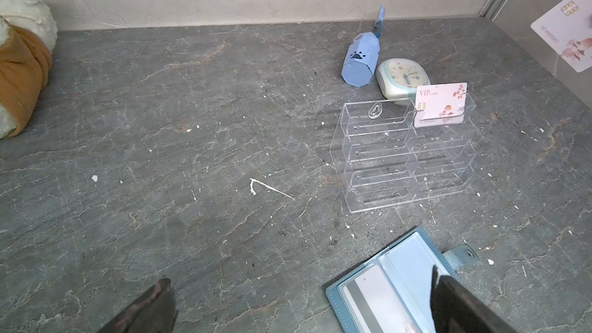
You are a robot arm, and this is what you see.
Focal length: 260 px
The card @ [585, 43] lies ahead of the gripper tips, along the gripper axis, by 0.208 meters.
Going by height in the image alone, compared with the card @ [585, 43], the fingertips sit lower.
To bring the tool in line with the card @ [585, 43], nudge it right.
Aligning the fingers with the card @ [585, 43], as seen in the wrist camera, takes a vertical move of 0.058 meters up.
